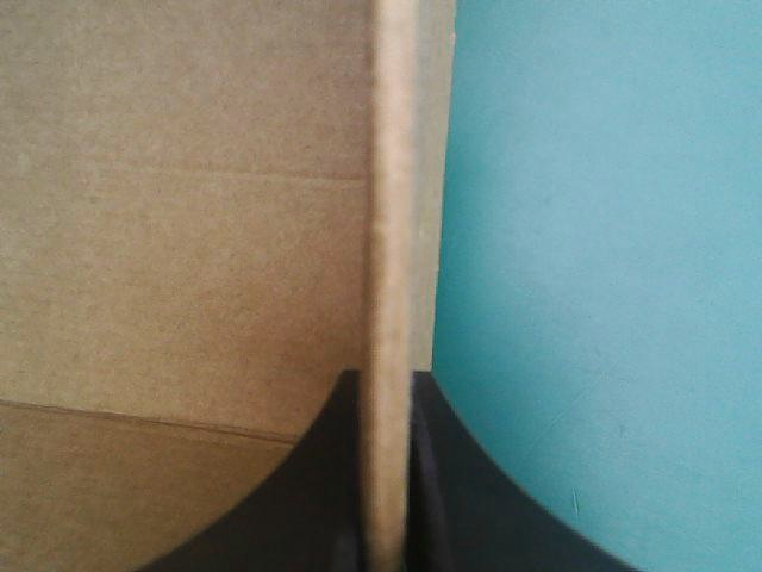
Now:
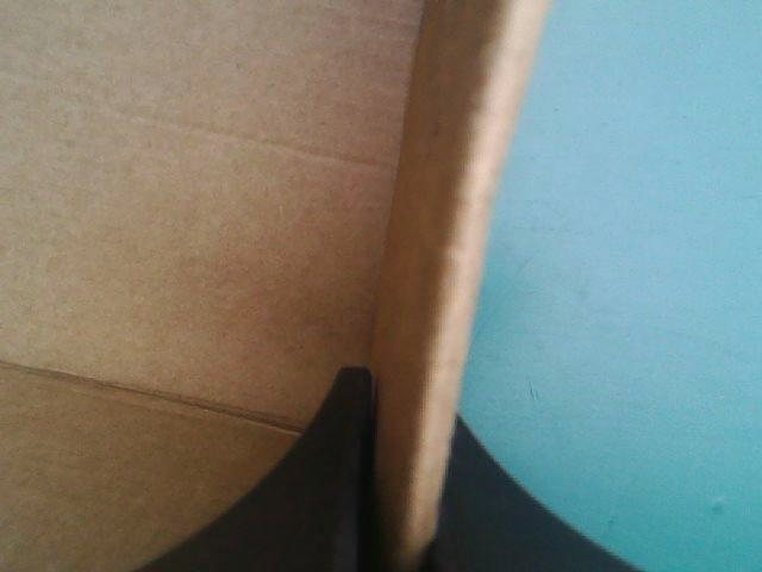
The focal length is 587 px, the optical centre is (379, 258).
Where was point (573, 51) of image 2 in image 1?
[627, 247]
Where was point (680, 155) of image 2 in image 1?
[706, 334]
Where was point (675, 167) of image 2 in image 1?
[702, 342]
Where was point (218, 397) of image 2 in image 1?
hidden
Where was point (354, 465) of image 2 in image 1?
on the gripper
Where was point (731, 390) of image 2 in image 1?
[740, 531]
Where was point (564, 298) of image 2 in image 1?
[607, 429]
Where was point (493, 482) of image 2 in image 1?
on the gripper
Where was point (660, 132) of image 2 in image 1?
[691, 314]
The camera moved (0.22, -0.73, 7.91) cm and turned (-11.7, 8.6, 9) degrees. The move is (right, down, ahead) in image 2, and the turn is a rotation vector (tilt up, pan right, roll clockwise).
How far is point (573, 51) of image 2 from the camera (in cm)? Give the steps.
In image 1: (627, 247)
Lens distortion: small
Corrected for the turn = (627, 247) rotated by (11.7, -8.6, -9) degrees = (521, 97)
Disparity in x = 521 - 573 = -52 px
Pixels from centre = 521 - 379 = 142 px
Depth = (focal length * move right - pixels from centre * move ahead) / disparity = (587 * 0.22 - 142 * 7.91) / (-52) = (129.14 - 1123.22) / (-52) = -994.08 / (-52) = 19.1 cm
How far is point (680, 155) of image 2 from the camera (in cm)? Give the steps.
In image 1: (706, 334)
Lens distortion: small
Corrected for the turn = (706, 334) rotated by (11.7, -8.6, -9) degrees = (598, 171)
Disparity in x = 598 - 680 = -82 px
Pixels from centre = 598 - 379 = 219 px
Depth = (focal length * move right - pixels from centre * move ahead) / disparity = (587 * 0.22 - 219 * 7.91) / (-82) = (129.14 - 1732.29) / (-82) = -1603.15 / (-82) = 19.6 cm
